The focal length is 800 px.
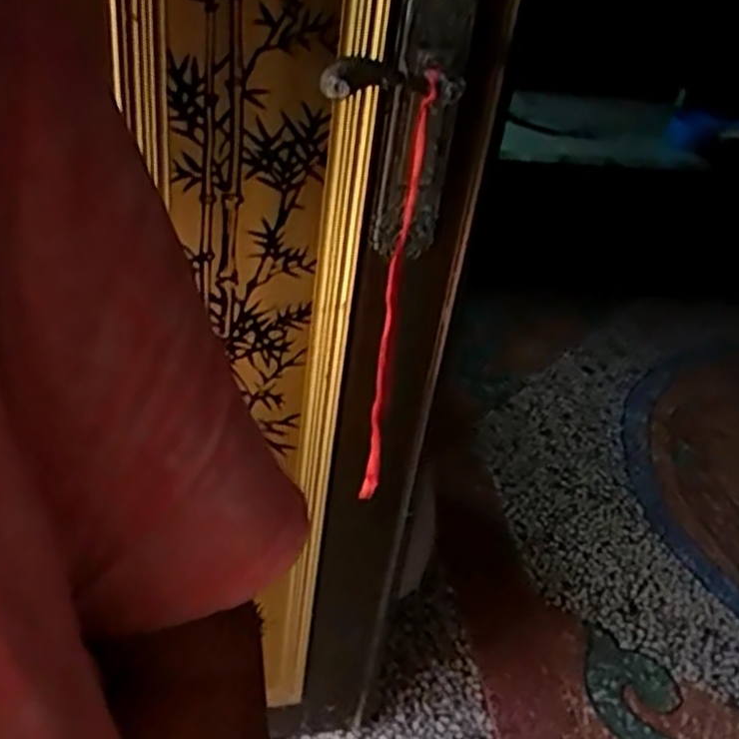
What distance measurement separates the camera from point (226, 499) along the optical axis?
0.23 meters

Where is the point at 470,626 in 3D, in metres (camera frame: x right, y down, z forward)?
(0.184, 0.466, 1.436)

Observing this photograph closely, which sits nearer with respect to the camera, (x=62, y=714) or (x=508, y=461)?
(x=62, y=714)

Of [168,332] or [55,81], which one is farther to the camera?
[168,332]

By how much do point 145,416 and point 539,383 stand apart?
5.896 ft

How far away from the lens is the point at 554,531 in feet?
5.34

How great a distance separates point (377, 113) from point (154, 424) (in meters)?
0.53

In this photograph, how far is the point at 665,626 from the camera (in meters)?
1.49

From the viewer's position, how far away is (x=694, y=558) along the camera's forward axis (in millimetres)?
1600

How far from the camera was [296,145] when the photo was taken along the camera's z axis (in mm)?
687

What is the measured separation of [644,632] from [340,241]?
1086mm

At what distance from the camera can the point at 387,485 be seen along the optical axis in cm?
89.2

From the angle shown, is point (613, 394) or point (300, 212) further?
point (613, 394)

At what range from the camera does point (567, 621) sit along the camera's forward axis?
4.791 ft

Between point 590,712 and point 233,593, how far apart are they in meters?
1.26

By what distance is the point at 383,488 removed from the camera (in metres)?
0.89

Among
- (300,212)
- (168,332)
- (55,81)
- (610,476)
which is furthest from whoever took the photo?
(610,476)

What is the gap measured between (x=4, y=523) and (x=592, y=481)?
5.461 feet

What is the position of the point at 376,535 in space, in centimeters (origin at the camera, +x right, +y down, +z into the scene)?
(0.9, 20.4, 97.1)

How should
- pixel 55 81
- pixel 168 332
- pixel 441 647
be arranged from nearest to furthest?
1. pixel 55 81
2. pixel 168 332
3. pixel 441 647

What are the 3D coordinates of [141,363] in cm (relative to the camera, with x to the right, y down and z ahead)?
(-5.9, -0.2, 20.5)

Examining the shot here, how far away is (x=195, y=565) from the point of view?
0.23 m
